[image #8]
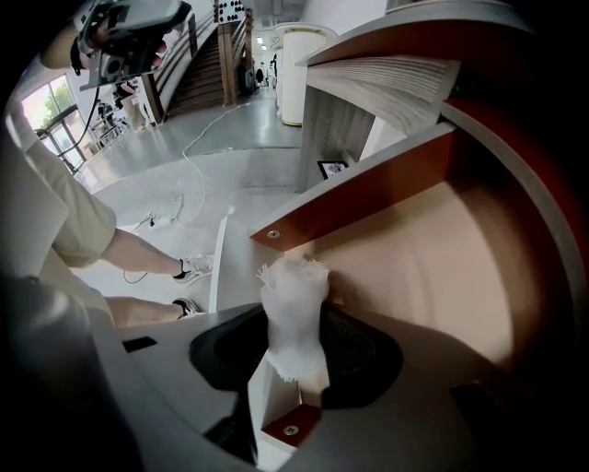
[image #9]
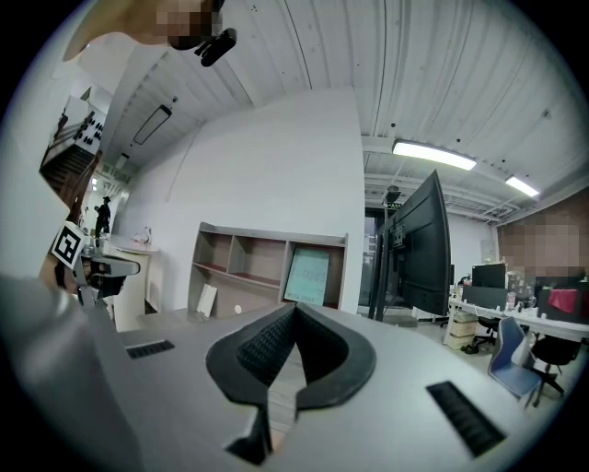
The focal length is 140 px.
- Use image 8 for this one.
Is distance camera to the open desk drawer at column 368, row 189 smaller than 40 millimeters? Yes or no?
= no
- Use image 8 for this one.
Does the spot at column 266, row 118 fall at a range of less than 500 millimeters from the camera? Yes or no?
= no
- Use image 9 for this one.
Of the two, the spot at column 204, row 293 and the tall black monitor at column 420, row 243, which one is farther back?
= spot at column 204, row 293
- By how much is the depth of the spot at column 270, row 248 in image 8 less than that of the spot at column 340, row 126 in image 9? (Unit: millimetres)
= 689
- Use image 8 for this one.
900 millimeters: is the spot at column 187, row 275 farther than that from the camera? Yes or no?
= no
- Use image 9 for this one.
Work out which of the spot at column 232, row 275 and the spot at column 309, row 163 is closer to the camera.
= spot at column 232, row 275
